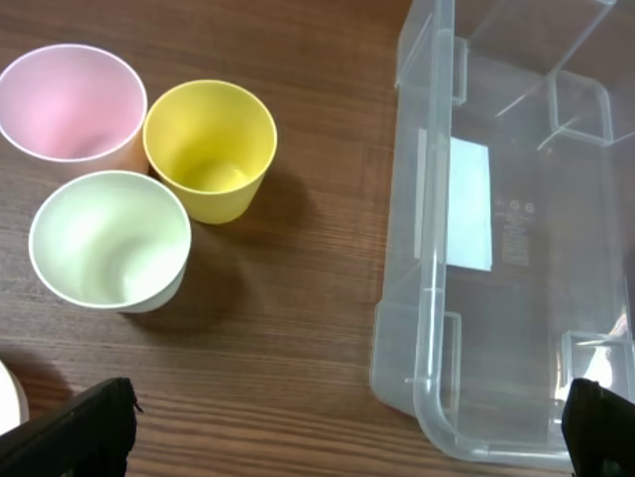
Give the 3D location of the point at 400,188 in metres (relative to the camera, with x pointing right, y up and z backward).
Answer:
(0.066, 0.040, -0.354)

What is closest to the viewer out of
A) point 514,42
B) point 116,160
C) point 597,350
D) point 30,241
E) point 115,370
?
point 30,241

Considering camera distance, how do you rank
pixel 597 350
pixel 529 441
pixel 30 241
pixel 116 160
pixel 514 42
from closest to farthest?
pixel 30 241
pixel 116 160
pixel 529 441
pixel 597 350
pixel 514 42

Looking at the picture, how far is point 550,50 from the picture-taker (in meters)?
0.423

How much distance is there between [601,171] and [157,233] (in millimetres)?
416

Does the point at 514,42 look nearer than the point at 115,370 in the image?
No

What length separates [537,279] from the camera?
0.378 metres

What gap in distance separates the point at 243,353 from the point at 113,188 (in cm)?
13.7

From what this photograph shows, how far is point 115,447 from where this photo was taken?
0.091 metres

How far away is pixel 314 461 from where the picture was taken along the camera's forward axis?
0.302 meters

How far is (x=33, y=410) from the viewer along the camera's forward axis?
11.19 inches

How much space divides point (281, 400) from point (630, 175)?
38.5cm

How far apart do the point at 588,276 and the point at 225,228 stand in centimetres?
32.3

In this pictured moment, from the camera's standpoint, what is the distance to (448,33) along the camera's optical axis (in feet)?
0.858

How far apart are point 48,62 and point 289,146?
0.170m

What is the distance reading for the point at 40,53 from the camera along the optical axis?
269 mm

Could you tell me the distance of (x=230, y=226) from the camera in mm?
343

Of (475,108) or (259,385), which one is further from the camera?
(475,108)

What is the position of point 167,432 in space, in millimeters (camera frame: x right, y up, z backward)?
(-96, -124, -293)

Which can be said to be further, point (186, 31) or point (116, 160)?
point (186, 31)

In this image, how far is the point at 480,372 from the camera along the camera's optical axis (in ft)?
1.124

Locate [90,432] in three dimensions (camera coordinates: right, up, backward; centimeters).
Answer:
(-4.1, -3.5, -8.3)

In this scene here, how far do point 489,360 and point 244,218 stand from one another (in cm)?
22.4
